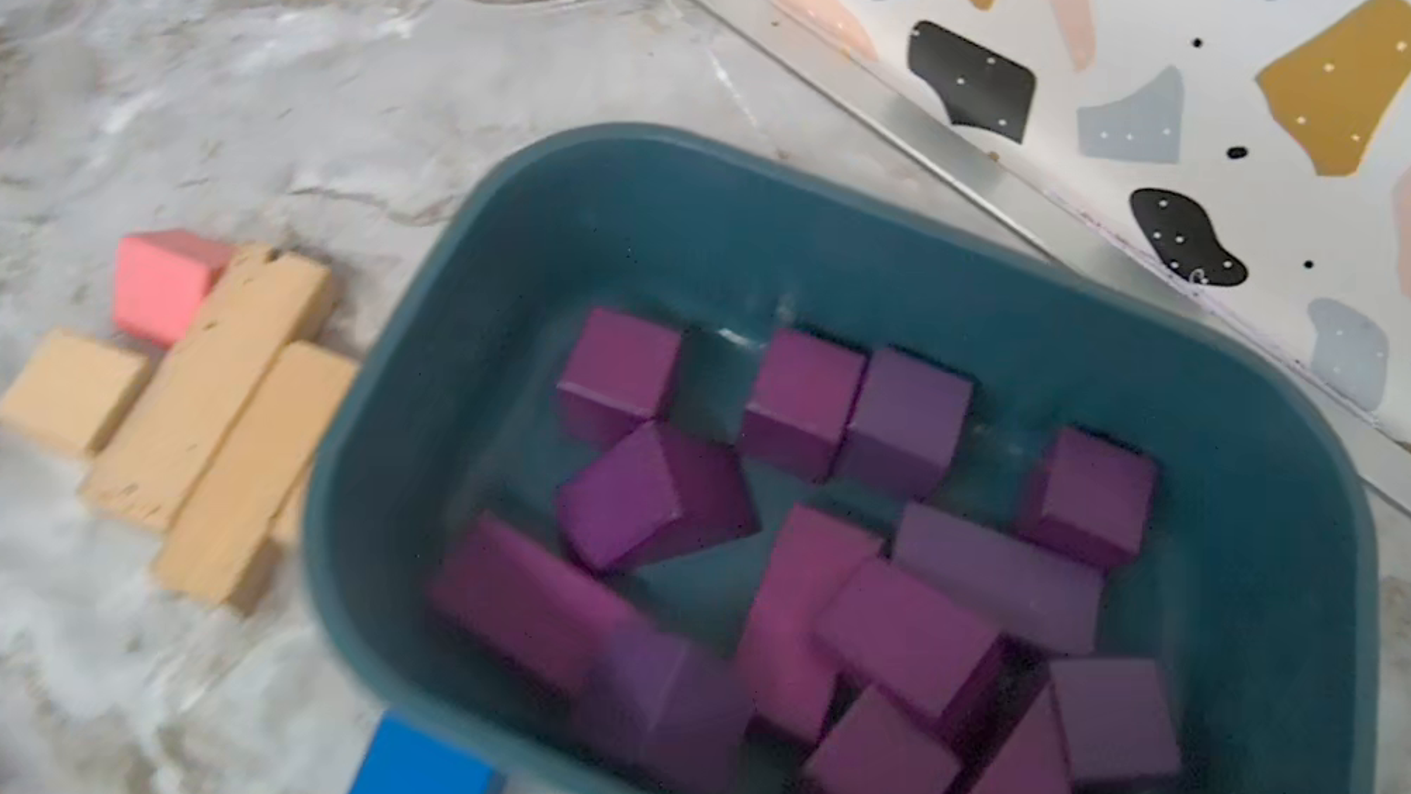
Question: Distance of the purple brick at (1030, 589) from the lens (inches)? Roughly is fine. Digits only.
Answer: 11

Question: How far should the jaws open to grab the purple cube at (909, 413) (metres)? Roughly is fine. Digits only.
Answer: 0.03

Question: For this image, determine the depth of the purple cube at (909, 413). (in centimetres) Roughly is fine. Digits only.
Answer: 27

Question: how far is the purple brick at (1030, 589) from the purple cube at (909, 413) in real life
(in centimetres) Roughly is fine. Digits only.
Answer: 6

